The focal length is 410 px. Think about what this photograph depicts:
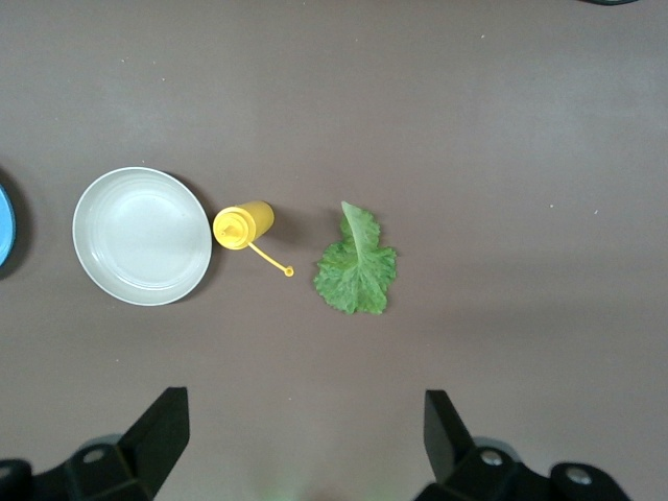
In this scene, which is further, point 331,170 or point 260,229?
point 331,170

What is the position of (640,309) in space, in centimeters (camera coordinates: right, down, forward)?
(45.3, 8.6, 59.6)

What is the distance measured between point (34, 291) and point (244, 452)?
0.414 metres

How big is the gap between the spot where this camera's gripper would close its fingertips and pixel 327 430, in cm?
53.5

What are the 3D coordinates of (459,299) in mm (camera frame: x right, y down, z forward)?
(183, 70, 599)

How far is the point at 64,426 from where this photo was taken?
65.7cm

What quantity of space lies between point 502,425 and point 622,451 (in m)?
0.201

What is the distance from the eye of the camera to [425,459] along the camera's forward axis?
65.6cm

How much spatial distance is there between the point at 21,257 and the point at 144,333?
0.214m

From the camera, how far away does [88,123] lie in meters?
0.560

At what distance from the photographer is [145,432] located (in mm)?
118

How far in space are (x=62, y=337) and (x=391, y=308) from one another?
20.28 inches

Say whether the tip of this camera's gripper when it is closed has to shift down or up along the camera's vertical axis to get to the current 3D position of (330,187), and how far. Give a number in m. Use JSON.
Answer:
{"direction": "up", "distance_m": 0.151}

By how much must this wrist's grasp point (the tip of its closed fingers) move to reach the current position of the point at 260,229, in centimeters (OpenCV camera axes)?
(-8.1, -8.7, 32.3)

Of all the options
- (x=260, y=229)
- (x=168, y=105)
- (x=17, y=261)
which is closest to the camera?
(x=260, y=229)

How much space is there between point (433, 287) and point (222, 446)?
16.87 inches

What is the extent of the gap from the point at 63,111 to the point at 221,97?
0.739 feet

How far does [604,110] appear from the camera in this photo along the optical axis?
0.542 meters

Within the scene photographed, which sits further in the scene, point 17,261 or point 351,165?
point 17,261

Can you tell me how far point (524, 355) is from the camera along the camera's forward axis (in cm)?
61.5

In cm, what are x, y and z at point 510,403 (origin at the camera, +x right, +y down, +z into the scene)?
(27.5, 23.8, 63.1)

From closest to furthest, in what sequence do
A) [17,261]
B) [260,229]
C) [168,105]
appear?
[260,229]
[168,105]
[17,261]

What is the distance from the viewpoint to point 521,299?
59.7 centimetres

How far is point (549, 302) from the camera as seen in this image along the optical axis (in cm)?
59.7

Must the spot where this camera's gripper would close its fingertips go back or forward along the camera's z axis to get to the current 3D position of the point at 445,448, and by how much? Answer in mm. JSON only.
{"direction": "back", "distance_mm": 45}

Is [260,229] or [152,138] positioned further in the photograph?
[152,138]

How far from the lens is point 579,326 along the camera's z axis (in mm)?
604
